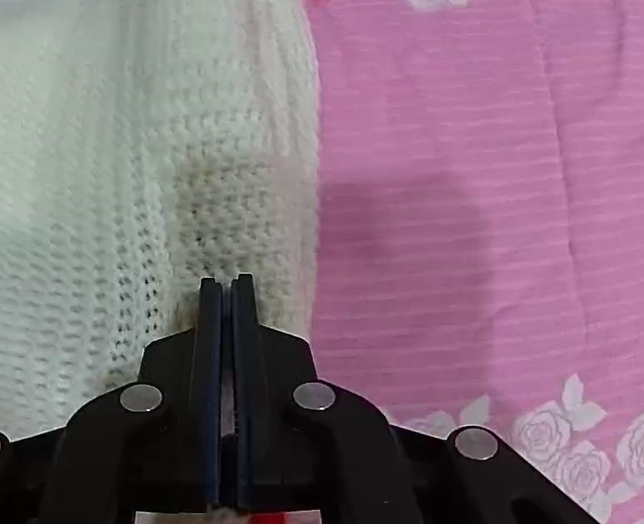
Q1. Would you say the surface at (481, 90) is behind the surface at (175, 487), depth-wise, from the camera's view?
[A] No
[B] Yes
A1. [B]

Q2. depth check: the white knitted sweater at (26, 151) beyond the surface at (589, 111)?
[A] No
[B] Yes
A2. [A]

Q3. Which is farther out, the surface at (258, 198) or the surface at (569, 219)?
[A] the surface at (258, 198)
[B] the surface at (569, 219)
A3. [B]

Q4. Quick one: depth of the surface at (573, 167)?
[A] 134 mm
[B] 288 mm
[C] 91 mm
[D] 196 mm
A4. [D]

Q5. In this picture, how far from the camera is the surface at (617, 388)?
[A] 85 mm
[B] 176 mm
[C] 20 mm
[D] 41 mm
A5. [B]

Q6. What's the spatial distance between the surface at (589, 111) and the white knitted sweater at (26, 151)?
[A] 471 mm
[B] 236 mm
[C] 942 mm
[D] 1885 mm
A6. [B]

